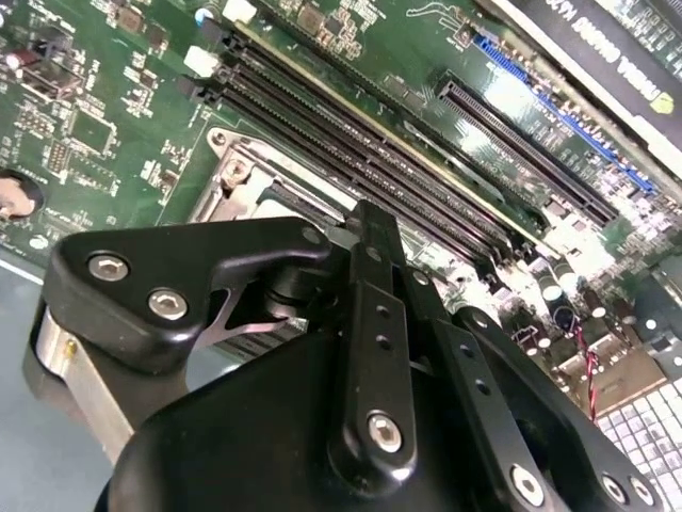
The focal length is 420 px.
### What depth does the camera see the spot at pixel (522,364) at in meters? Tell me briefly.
Seen from the camera, the spot at pixel (522,364) lies at a depth of 0.104 metres.

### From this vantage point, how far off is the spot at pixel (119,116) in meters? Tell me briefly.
The spot at pixel (119,116) appears at a camera distance of 0.167 metres.

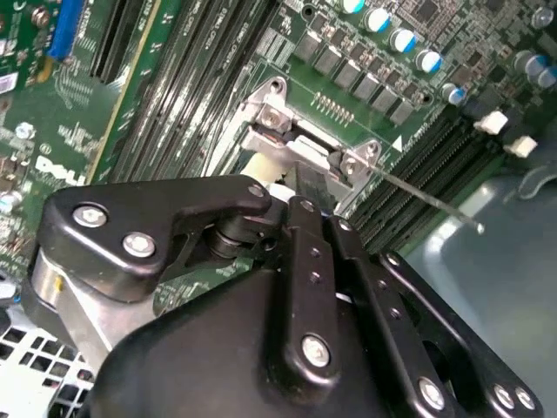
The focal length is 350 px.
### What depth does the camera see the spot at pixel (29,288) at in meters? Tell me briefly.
Seen from the camera, the spot at pixel (29,288) lies at a depth of 0.078 metres.

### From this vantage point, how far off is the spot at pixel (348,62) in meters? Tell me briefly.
The spot at pixel (348,62) appears at a camera distance of 0.143 metres.

